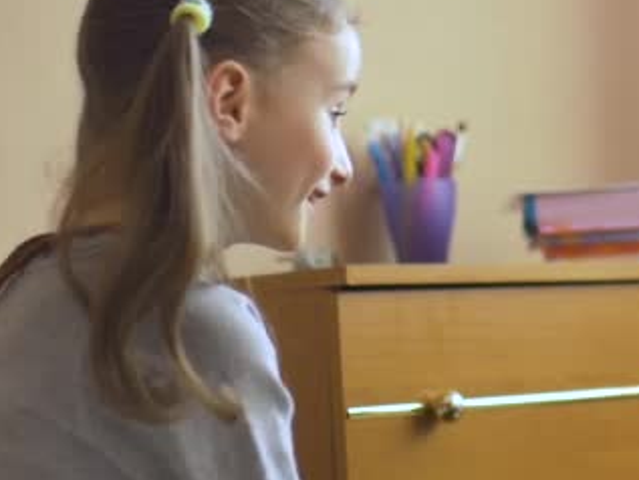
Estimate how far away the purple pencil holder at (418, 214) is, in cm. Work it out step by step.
Endpoints: (418, 180), (418, 263)
Actual size ≈ 9.9 cm
Size in the image = 263 − 180 = 83 px
Focal length ≈ 1640 px
Depth = focal length × actual size / size in the image = 1640 × 9.9 / 83 = 195.6 cm
